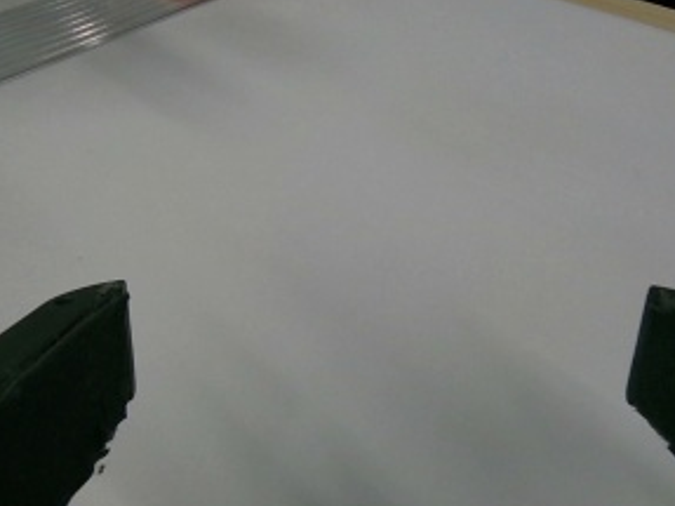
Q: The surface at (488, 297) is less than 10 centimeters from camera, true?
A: no
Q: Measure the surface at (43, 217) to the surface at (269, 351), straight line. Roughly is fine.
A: around 13 centimeters
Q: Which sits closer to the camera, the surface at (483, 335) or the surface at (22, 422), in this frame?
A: the surface at (22, 422)
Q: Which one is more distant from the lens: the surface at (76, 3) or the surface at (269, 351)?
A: the surface at (76, 3)
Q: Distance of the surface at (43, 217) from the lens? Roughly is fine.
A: around 23 centimeters
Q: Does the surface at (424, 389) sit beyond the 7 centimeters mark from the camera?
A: yes
